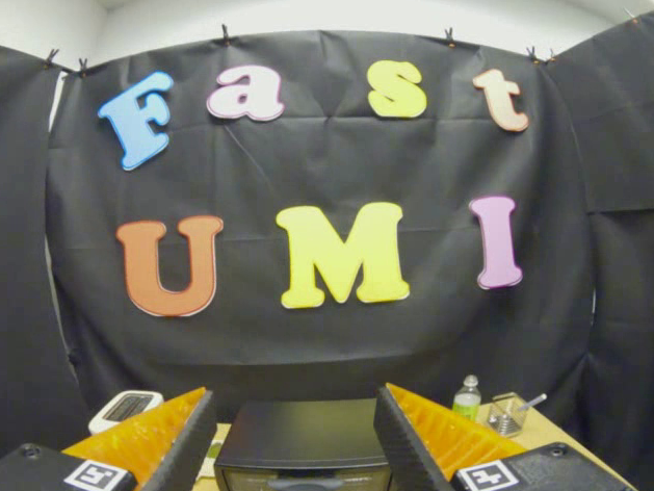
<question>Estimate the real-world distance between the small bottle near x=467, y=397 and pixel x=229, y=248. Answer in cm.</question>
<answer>Around 73.8 cm.</answer>
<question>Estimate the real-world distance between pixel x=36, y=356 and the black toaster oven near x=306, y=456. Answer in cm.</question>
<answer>Around 82.0 cm.</answer>
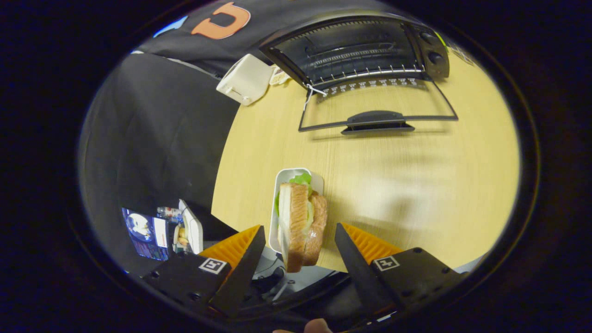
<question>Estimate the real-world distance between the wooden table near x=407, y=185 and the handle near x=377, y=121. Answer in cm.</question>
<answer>Around 11.2 cm.</answer>
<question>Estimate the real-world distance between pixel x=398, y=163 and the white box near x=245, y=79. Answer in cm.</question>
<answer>Around 46.8 cm.</answer>
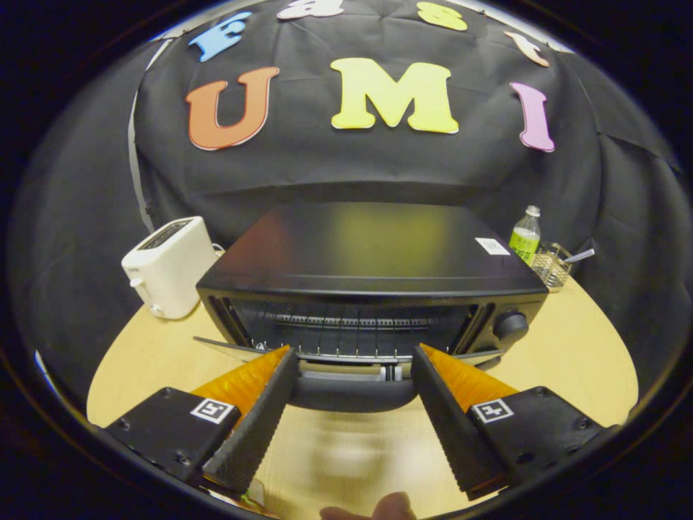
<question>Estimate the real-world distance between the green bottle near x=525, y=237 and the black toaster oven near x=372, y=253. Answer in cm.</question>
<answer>Around 34.8 cm.</answer>
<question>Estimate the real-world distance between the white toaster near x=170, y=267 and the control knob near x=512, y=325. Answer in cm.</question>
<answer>Around 48.4 cm.</answer>
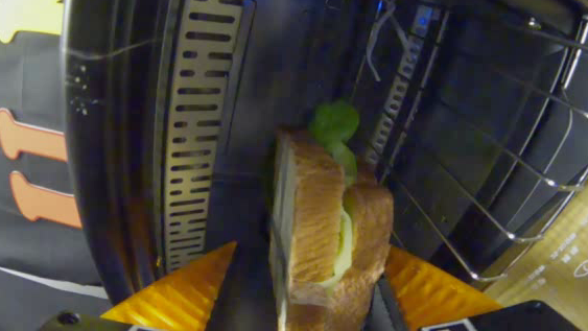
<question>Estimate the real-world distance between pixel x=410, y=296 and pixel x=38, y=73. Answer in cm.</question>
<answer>Around 68.7 cm.</answer>
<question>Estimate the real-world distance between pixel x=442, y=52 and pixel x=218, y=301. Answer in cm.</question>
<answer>Around 17.9 cm.</answer>
